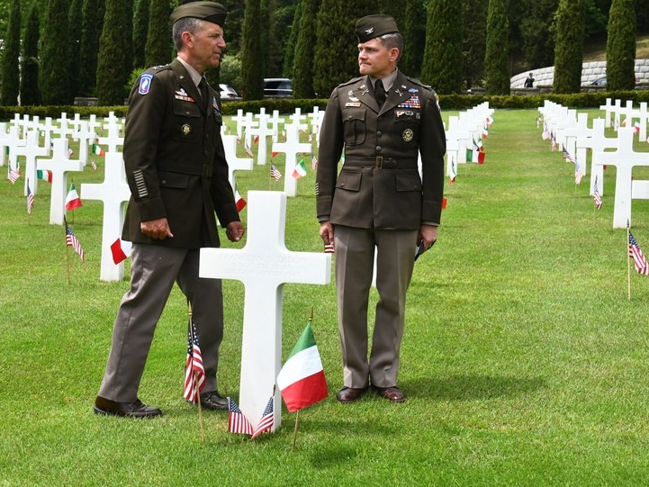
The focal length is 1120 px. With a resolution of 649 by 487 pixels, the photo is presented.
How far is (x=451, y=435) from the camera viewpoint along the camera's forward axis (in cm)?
513

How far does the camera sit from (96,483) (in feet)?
14.9

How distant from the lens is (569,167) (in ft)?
64.3

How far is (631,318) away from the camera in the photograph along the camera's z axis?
303 inches

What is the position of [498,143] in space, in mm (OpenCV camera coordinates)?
(4045, -2328, 26192)

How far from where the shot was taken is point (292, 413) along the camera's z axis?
5.55 m

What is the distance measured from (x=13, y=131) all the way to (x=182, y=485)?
65.5ft

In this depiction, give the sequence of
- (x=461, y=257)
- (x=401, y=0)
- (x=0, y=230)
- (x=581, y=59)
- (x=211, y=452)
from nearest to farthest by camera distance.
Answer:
(x=211, y=452) → (x=461, y=257) → (x=0, y=230) → (x=581, y=59) → (x=401, y=0)

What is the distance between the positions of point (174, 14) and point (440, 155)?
1.51 metres

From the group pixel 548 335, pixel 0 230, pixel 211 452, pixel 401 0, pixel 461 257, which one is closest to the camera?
pixel 211 452

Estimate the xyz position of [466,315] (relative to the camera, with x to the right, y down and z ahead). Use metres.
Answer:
(1.00, 0.50, 7.91)

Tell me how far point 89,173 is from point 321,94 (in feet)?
76.6

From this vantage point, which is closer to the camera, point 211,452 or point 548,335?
point 211,452

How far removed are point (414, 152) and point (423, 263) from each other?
4628 millimetres

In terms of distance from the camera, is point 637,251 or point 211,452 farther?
point 637,251

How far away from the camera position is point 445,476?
4.60 meters

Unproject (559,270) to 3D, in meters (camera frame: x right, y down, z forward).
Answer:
(2.03, 0.23, 9.74)

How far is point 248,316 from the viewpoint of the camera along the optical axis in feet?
16.5

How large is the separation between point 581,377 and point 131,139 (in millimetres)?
2746

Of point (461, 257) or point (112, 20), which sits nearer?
point (461, 257)

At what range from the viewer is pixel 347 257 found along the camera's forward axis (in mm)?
5752

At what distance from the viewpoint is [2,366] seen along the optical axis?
6578 millimetres

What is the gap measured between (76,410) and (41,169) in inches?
337
